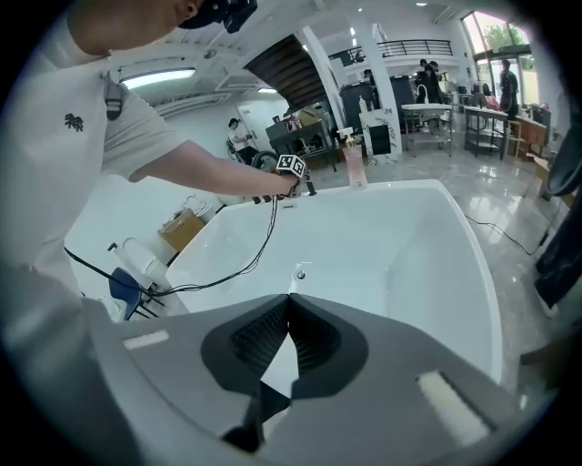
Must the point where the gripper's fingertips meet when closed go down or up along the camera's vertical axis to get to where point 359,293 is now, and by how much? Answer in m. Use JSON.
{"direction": "down", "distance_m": 0.296}

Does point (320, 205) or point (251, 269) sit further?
point (251, 269)

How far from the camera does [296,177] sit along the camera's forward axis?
49.9 cm

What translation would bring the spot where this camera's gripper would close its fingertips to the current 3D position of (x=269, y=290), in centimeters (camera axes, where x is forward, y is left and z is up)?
(78.7, 14.0, -37.6)

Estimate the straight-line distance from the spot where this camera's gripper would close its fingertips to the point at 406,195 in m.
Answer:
0.59

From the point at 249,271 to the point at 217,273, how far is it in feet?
0.85

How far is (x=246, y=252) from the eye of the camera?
3.941 feet

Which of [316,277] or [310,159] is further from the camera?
[310,159]

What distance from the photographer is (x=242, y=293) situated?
94.7 cm

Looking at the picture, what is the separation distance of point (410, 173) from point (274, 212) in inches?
72.22

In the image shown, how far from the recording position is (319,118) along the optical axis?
2.09 metres

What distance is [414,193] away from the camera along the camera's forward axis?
1.367 ft

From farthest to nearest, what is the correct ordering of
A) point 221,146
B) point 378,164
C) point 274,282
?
point 221,146
point 378,164
point 274,282

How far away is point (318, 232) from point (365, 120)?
6.108 feet

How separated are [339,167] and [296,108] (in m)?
2.16

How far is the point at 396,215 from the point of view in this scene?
49.4 centimetres

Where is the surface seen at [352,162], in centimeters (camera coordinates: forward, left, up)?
(47.7, -23.8, 25.6)

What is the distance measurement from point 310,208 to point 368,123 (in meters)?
1.81

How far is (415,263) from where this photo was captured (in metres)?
0.48

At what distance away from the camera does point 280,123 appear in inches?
95.94

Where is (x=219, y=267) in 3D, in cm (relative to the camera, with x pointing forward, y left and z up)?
(101.2, 57.3, -31.0)

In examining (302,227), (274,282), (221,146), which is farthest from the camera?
(221,146)

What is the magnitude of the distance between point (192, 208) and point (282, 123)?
2.50 meters

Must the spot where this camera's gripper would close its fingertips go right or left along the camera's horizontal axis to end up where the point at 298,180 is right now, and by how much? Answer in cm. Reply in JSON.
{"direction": "right", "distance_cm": 3.7}

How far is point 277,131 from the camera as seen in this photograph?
2.55 meters

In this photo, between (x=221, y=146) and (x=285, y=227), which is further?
(x=221, y=146)

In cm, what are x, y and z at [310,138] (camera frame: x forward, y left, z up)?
(239.6, -38.5, 175.6)
